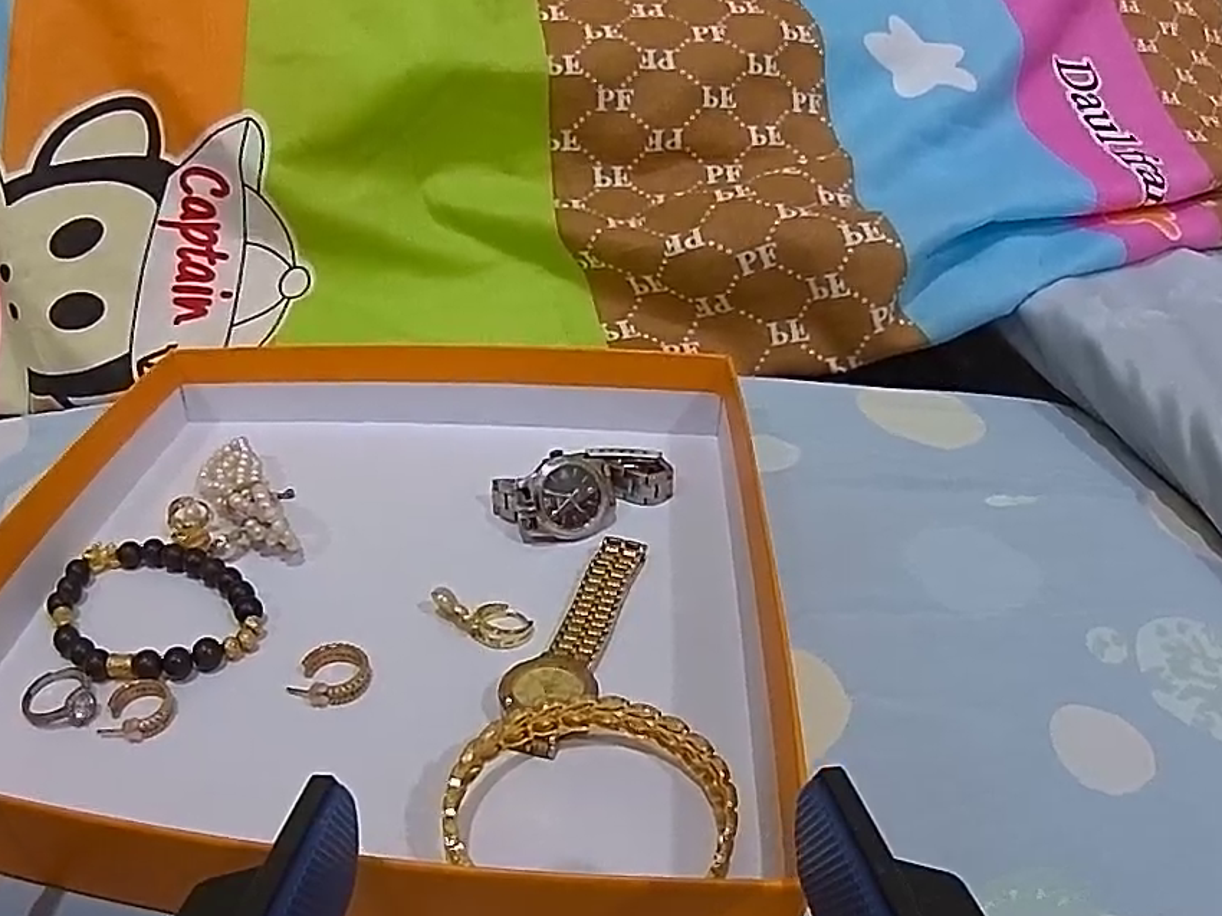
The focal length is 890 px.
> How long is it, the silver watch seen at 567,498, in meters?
approximately 0.054m
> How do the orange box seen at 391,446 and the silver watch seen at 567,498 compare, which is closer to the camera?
the silver watch
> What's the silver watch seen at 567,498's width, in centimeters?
approximately 2.6cm
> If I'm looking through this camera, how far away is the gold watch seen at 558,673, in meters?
approximately 0.206m
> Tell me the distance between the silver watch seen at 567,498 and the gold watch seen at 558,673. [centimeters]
approximately 6.8cm
